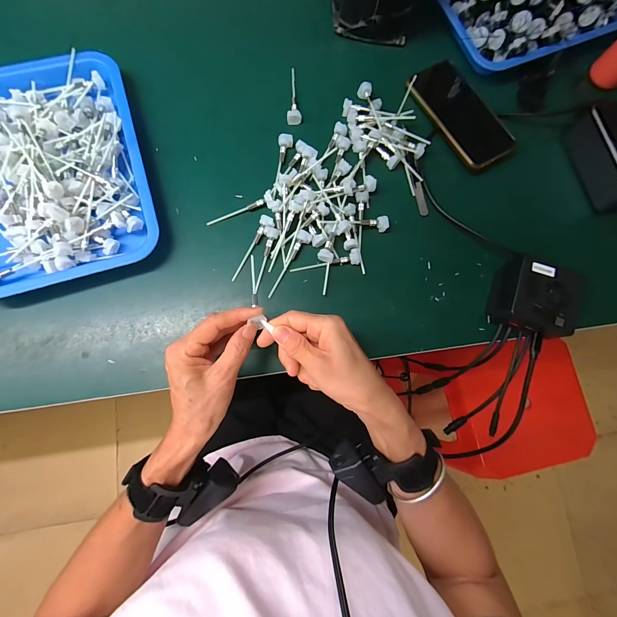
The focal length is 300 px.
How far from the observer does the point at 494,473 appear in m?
0.61

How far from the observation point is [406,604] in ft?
0.70

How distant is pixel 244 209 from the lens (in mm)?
375

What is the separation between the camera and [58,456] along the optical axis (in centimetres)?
101.0

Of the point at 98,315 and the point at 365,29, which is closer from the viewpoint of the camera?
the point at 98,315

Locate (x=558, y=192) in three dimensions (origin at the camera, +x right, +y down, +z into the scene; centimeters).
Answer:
(37.7, -17.6, 45.1)

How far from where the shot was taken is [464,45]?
16.29 inches

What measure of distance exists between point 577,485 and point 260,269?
70.12 inches

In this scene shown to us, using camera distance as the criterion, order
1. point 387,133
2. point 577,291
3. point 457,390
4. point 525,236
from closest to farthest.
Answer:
point 577,291, point 387,133, point 525,236, point 457,390

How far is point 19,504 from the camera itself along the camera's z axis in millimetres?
1001

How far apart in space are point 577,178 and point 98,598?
0.72 m

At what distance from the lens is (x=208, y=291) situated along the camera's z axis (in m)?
0.36

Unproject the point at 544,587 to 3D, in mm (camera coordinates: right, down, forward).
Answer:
(850, 1006, 1076)

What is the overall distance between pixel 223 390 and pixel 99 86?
0.42 metres

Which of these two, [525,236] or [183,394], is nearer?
[183,394]

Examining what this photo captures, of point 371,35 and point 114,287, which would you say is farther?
point 371,35

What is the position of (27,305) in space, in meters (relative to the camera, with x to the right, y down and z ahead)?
(-0.325, -0.003, 0.345)

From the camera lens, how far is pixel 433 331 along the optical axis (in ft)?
1.21

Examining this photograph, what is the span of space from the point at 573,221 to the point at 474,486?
3.548 feet

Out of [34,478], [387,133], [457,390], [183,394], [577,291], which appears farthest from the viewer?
[34,478]

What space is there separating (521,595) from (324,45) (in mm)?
1728

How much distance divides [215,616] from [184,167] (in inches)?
17.35

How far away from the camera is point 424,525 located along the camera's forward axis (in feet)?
0.94
